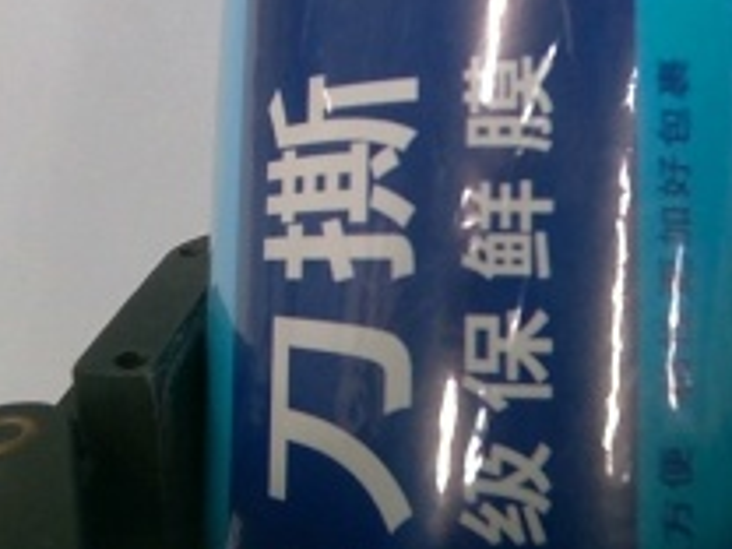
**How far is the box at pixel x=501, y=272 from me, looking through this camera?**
59mm

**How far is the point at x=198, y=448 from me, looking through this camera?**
81mm

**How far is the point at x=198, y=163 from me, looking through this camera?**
145mm

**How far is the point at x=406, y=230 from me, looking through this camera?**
61mm

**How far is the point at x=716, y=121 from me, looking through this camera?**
59mm

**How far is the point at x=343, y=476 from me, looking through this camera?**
64mm

